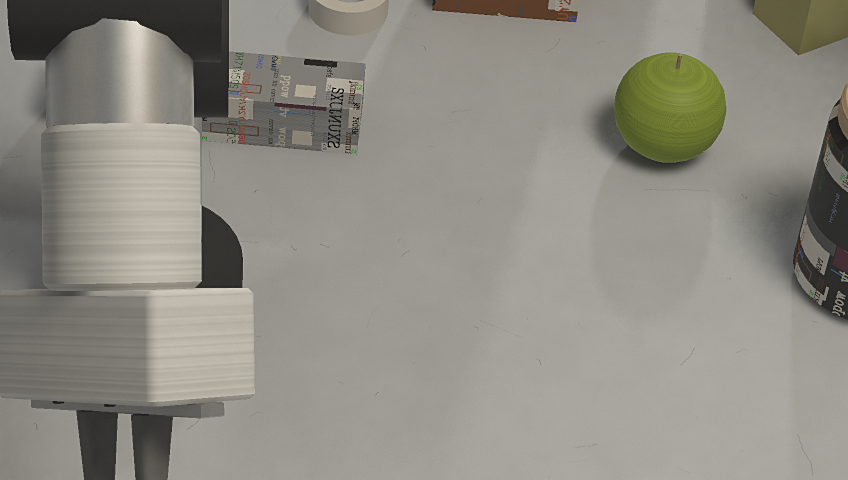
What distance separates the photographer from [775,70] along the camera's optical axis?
1452mm

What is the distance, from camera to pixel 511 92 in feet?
4.649

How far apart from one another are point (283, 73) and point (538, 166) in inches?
6.59

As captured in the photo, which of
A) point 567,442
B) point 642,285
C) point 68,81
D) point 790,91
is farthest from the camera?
point 790,91

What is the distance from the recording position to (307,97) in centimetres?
134.2

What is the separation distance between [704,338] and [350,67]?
28.0 centimetres

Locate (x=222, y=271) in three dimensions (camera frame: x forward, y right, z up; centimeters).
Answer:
(123.4, -11.2, -1.8)

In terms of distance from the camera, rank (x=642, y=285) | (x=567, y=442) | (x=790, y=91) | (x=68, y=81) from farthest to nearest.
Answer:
1. (x=790, y=91)
2. (x=642, y=285)
3. (x=567, y=442)
4. (x=68, y=81)

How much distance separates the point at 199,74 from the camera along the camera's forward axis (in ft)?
3.609

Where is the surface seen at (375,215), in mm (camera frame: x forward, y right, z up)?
(1326, -29, 15)

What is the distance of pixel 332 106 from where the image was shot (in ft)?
4.390

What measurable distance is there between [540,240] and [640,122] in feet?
0.319

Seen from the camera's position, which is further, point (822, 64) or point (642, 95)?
point (822, 64)

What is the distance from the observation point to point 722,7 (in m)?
1.497

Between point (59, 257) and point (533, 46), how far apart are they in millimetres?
583

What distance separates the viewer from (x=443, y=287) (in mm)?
1286

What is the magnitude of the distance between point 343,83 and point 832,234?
0.312m

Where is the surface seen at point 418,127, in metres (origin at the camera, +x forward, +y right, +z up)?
(1.386, -0.003, 0.071)

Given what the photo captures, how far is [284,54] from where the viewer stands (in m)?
1.429

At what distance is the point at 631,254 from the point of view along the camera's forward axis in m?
1.317

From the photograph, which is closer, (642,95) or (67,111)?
(67,111)

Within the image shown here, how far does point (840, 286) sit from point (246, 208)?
0.352 m
